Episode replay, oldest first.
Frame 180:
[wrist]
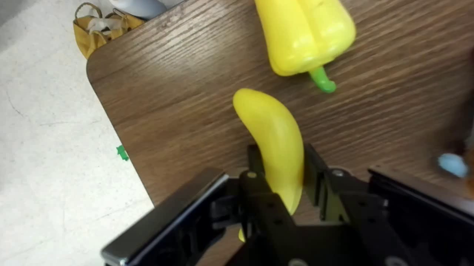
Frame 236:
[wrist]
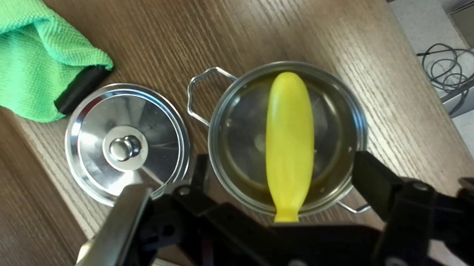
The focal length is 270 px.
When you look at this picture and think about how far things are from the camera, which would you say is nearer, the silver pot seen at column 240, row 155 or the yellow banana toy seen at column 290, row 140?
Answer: yellow banana toy
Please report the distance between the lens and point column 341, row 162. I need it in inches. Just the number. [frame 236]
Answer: 7.8
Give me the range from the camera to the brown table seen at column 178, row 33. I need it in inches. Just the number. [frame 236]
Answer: 8.2
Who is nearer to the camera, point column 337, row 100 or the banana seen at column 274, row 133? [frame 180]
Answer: banana seen at column 274, row 133
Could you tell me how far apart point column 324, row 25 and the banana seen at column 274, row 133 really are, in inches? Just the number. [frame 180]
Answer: 2.5
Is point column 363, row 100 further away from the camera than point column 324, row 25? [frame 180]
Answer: Yes
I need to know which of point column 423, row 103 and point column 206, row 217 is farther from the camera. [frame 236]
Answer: point column 423, row 103
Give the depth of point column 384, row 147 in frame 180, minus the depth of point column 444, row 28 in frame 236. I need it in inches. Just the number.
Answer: -27.5
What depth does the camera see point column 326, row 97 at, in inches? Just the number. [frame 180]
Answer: 7.4
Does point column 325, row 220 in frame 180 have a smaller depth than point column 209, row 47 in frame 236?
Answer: Yes
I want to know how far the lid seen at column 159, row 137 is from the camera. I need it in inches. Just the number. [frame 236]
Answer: 8.5
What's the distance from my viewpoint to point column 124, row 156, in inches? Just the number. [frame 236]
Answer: 8.5
